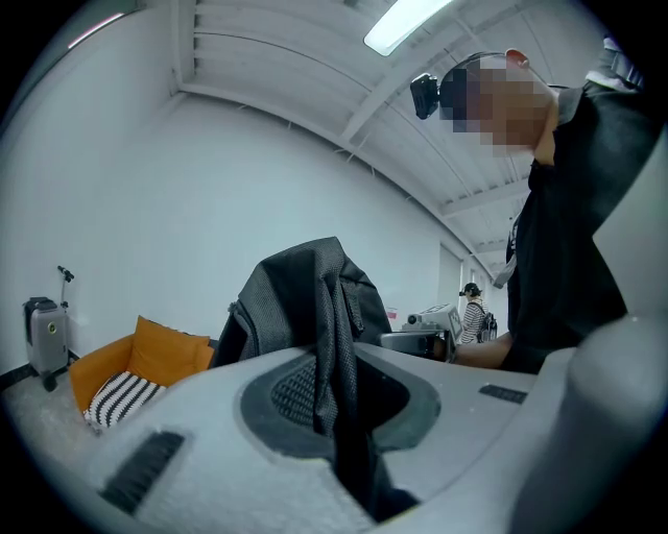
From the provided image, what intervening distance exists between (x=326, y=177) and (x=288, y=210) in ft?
1.728

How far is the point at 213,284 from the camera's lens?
910 mm

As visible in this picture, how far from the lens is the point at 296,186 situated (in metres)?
1.255

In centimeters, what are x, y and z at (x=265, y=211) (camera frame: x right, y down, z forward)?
(-52.6, -42.4, 112.1)

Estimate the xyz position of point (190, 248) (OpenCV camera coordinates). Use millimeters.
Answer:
(-977, -120, 853)

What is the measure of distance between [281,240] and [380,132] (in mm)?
1445

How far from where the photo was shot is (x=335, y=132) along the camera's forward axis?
1.260 m

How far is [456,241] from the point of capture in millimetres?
2637

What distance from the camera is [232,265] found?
3.223ft

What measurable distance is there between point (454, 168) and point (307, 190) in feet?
5.566

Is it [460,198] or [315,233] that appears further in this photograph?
[460,198]

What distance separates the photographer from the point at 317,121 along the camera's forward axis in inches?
46.70

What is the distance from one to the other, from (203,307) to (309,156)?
1.547m

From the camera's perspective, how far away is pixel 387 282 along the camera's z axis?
1.629 m

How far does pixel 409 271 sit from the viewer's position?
1.821 meters

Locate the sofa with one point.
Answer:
(130, 369)

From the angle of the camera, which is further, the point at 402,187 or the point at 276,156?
the point at 402,187

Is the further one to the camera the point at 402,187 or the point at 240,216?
the point at 402,187

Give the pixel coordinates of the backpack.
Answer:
(331, 360)
